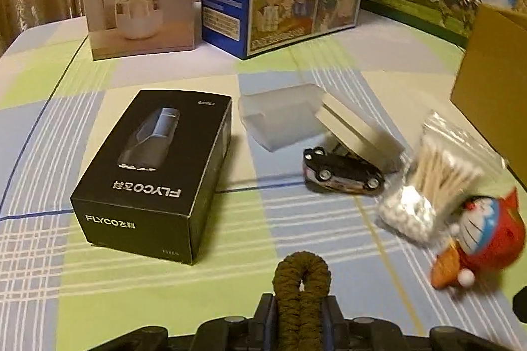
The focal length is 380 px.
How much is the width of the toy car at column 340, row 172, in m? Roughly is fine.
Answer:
0.03 m
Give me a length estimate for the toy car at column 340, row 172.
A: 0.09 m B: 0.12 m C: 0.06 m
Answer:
C
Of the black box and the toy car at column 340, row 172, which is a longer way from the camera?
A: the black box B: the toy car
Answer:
B
